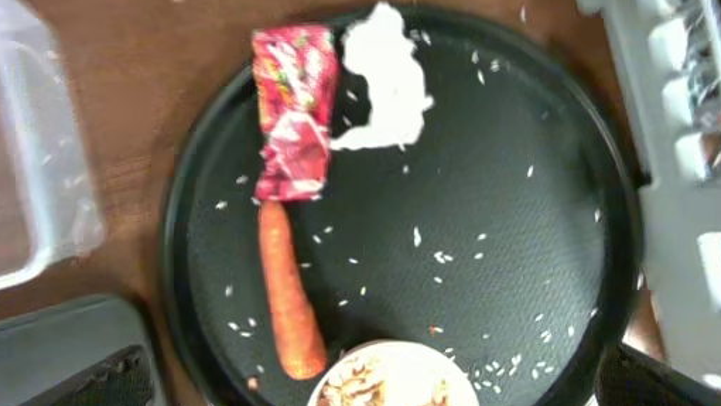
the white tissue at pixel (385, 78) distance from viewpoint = 32.7 cm
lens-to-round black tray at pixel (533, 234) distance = 36.3 cm
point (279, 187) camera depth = 32.2 cm
